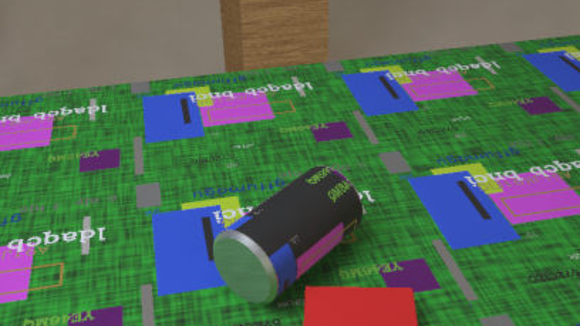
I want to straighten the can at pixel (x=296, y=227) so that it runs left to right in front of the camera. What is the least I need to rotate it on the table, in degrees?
51

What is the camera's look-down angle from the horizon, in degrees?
32

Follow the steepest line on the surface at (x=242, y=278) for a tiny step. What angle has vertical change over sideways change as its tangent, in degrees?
90

